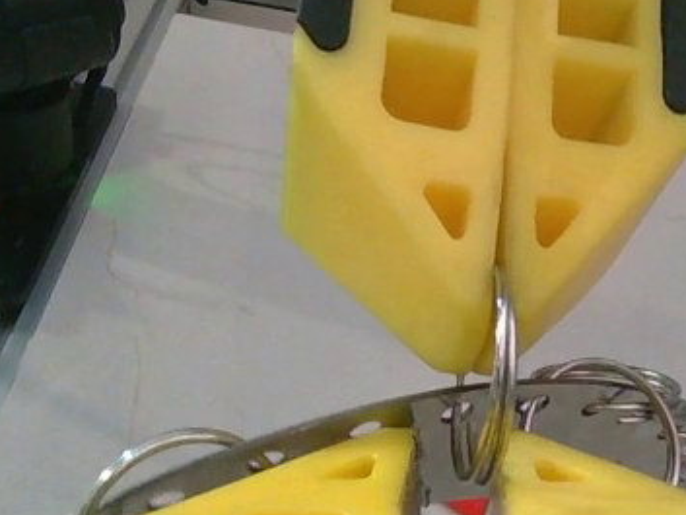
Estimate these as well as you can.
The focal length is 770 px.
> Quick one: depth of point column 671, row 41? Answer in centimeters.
around 8.6 centimeters
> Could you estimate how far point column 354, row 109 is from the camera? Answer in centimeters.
around 8.2 centimeters
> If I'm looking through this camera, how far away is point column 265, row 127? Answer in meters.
around 0.549 meters
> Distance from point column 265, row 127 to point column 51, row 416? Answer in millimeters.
around 259 millimeters
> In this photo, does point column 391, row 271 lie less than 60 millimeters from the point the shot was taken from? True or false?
false
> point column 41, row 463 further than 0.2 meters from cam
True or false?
true
